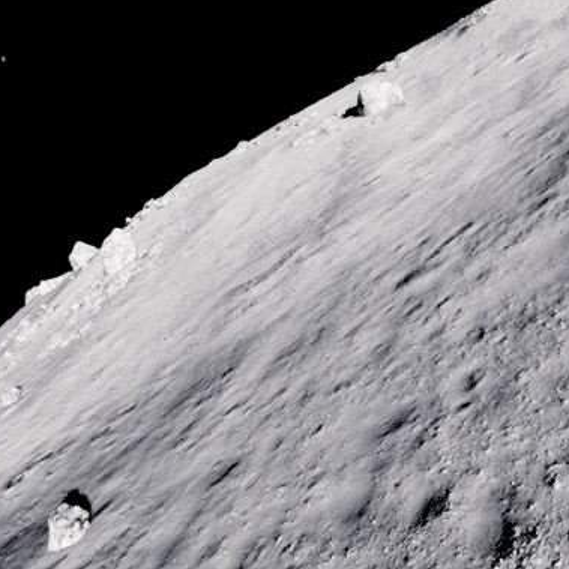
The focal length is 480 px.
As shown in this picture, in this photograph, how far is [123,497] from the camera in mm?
12629

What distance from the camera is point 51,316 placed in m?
40.2

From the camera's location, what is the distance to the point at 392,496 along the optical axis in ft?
24.8

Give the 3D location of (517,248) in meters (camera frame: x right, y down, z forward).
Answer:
(5.25, -0.93, 11.41)

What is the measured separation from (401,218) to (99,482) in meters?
13.0

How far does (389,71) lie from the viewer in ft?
152

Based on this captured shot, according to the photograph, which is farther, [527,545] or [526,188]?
[526,188]

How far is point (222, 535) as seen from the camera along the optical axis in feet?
29.9

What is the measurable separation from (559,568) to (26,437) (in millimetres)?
22574

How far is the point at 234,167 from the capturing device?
43.7 m

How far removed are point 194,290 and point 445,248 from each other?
50.5ft

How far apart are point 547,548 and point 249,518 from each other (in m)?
4.90

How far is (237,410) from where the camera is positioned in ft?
42.4

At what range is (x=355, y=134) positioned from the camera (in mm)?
33713

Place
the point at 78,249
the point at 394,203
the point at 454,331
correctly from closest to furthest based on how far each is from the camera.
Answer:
the point at 454,331 → the point at 394,203 → the point at 78,249

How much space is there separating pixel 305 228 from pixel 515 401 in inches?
678

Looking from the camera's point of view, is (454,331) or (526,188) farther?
(526,188)

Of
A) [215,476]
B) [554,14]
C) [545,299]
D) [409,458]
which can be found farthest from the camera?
[554,14]

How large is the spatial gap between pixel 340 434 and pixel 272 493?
1582 millimetres

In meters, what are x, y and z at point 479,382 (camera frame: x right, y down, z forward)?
(3.13, 1.49, 8.46)

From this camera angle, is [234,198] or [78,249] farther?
[78,249]

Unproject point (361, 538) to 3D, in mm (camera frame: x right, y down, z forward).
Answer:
(991, 3351, 7276)

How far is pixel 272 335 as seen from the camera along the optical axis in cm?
1596
